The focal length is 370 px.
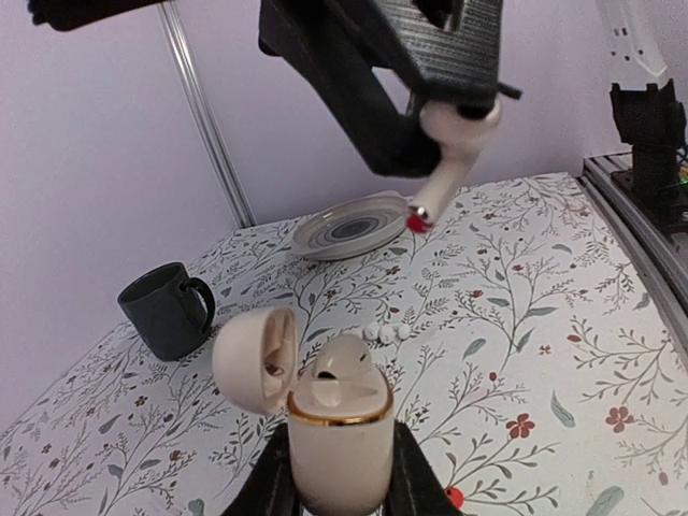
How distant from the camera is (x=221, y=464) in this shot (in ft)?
0.751

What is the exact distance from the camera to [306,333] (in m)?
0.356

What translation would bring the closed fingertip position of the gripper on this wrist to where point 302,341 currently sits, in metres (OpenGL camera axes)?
(-0.037, -0.033, -0.253)

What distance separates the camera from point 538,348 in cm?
23.6

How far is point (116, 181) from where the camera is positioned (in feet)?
1.830

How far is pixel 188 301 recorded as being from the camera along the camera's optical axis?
1.241ft

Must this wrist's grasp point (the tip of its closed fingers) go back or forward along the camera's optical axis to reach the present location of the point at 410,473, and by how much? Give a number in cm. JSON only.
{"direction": "back", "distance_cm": 2.4}

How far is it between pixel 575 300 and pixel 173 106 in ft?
2.561

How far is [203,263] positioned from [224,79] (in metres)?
0.396

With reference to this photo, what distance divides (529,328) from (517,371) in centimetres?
4.7

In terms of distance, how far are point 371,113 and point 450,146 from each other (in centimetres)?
1.6

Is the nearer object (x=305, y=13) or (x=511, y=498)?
(x=305, y=13)

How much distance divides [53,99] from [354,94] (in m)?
0.641

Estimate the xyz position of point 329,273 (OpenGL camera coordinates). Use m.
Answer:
(-0.014, -0.025, -0.464)

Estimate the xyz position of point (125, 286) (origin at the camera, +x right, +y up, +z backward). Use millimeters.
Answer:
(-372, -57, -557)

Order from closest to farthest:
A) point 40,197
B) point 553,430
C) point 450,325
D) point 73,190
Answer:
point 553,430 < point 450,325 < point 40,197 < point 73,190

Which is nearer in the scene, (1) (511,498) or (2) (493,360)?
(1) (511,498)

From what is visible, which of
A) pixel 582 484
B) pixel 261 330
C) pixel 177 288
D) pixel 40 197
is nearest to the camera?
pixel 261 330

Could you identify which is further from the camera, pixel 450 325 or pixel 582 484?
pixel 450 325

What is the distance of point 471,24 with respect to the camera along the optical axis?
0.199 ft

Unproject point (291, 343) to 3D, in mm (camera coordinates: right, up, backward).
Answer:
(-12, -22, -89)

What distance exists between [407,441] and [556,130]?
642 millimetres

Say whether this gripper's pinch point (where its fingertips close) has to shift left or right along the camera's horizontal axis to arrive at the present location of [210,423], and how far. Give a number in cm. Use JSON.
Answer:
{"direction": "left", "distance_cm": 11.0}

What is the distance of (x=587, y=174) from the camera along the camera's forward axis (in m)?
0.529

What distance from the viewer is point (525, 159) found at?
588mm

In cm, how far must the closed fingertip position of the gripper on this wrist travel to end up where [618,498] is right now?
15.9

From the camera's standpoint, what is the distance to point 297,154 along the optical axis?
73.5 cm
